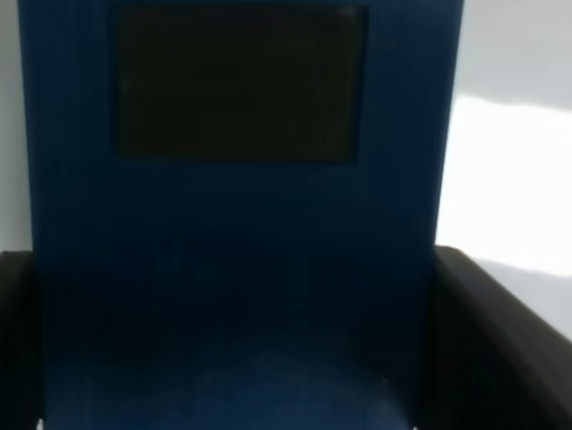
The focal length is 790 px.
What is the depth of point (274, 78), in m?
0.100
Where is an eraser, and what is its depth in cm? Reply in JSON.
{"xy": [241, 206], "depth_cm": 10.4}
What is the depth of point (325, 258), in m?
0.106
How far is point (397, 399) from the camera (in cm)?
11.0
